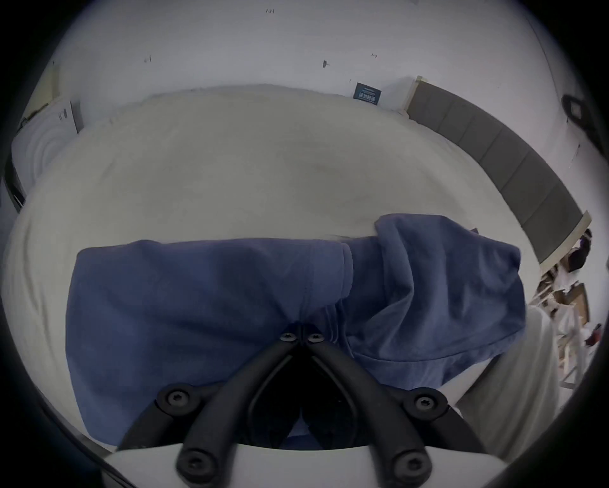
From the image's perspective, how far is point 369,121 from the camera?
459 millimetres

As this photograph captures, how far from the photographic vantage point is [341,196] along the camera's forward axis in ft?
0.69

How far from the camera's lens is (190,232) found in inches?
5.70

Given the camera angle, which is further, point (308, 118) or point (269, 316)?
point (308, 118)

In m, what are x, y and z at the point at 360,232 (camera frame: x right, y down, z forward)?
(0.058, -0.013, 0.183)

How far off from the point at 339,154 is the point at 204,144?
0.22 meters

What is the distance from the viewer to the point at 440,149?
51.2cm

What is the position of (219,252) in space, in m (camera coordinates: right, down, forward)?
(-0.062, 0.006, 0.121)

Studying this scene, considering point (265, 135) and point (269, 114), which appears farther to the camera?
point (269, 114)

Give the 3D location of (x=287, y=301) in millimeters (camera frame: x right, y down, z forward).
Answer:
(-11, 37, 115)

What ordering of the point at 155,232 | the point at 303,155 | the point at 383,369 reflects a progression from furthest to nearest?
the point at 303,155 > the point at 155,232 > the point at 383,369

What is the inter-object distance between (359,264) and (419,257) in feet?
0.21

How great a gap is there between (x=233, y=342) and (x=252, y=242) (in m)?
0.07

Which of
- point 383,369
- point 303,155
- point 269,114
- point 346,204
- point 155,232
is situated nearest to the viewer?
point 383,369

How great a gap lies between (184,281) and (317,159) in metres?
0.23

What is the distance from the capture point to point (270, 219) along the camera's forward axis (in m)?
0.17

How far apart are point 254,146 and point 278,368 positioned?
0.892 feet

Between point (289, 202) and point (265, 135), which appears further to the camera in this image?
point (265, 135)

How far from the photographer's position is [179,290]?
0.337 feet

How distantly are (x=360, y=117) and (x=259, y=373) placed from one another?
2.138ft

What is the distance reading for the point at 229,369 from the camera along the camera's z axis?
0.297 feet

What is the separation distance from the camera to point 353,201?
209 millimetres

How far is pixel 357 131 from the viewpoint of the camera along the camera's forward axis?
1.200 ft
